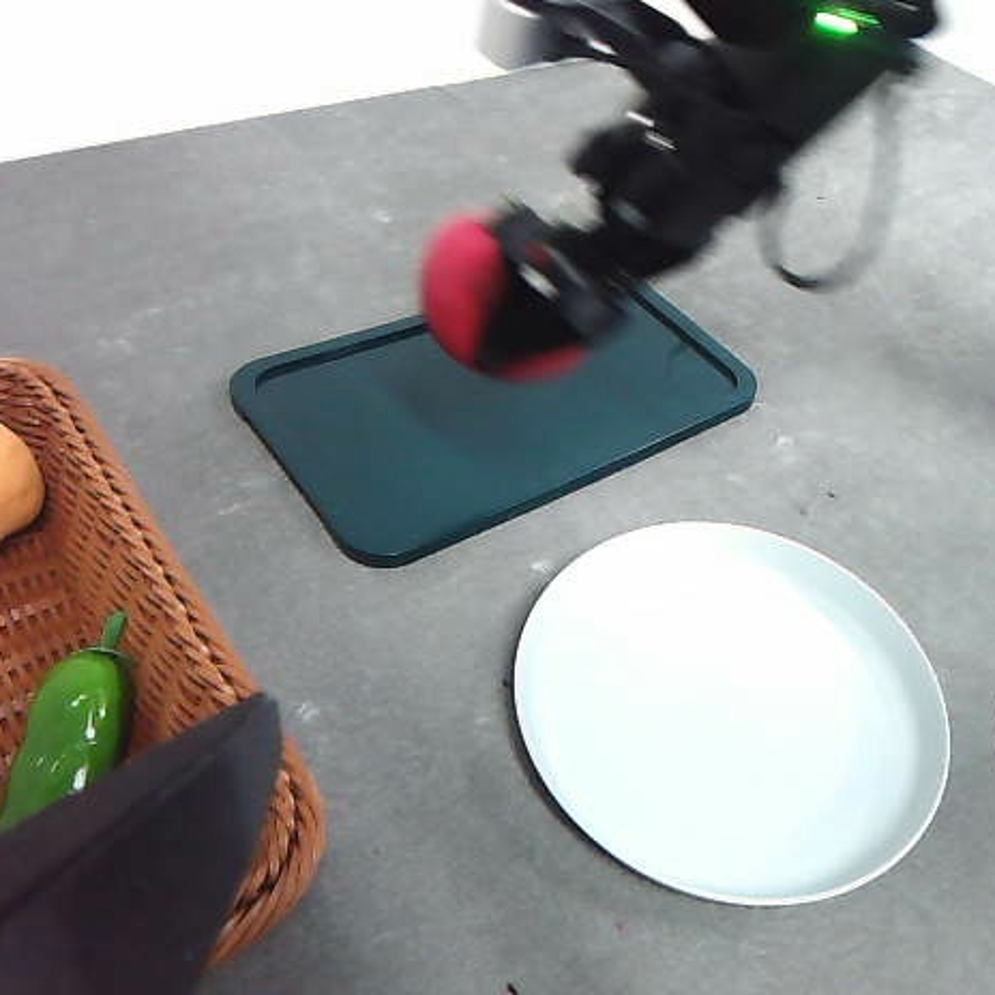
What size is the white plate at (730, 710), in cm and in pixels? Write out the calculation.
Real size ~ 18.7 cm
Edges: (530, 613), (931, 814)
Apparent size = sqrt((931 - 530)**2 + (814 - 613)**2) = 449 px
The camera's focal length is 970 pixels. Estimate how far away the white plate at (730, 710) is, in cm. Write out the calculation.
Distance from the camera = focal length * real size / apparent size = 970 * 18.7 / 449 = 40.4 cm
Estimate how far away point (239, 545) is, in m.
0.46
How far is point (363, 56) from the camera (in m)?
0.79
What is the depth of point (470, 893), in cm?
35.9
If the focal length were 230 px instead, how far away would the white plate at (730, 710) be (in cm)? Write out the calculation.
Distance from the camera = focal length * real size / apparent size = 230 * 18.7 / 449 = 9.6 cm
